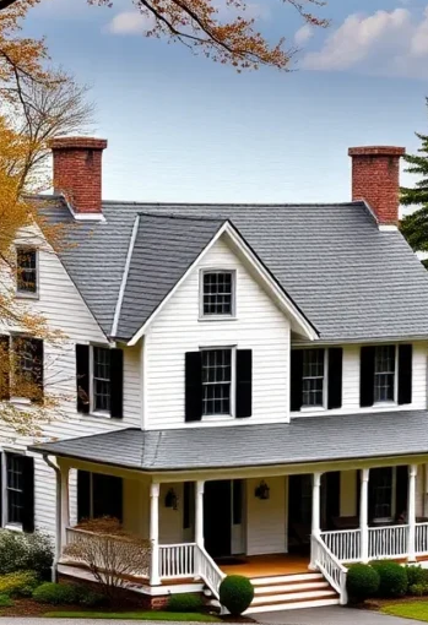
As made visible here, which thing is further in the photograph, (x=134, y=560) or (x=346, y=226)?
(x=346, y=226)

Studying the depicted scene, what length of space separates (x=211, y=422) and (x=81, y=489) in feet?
11.9

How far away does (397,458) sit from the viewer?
3416cm

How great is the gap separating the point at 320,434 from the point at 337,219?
321 inches

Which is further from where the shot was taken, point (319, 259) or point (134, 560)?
point (319, 259)

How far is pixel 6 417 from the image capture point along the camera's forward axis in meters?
21.1

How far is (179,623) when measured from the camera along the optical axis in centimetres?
2955

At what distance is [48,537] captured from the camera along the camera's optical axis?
117 feet

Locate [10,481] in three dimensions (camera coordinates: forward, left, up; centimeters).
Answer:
(3766, 533, -441)

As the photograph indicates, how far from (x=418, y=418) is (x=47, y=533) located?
33.0 ft

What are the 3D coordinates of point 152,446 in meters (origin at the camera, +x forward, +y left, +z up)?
(32.23, 1.37, -3.01)

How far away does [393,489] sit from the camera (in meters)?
37.4

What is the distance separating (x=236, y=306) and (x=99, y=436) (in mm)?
4437

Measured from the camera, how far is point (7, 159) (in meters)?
26.0

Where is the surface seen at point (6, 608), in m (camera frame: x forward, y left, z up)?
(32.27, 4.66, -6.66)

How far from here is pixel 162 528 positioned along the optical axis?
1341 inches

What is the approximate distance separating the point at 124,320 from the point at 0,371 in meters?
12.3

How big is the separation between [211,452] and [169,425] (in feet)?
6.09

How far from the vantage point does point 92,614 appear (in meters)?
30.9

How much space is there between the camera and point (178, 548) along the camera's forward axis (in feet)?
105

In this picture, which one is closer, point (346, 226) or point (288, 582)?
point (288, 582)
